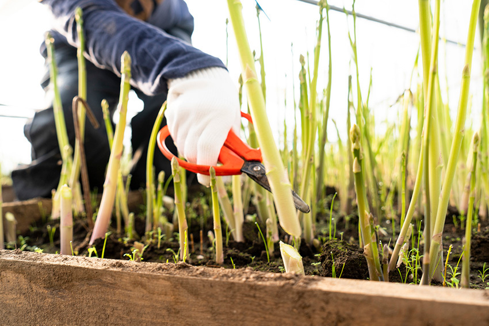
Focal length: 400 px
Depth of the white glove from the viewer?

approximately 0.434 meters

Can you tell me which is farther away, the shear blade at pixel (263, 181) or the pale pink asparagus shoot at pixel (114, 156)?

the pale pink asparagus shoot

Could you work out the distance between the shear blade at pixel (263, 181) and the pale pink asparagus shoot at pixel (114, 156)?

approximately 0.178 meters

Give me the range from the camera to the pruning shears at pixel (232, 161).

approximately 0.385 meters

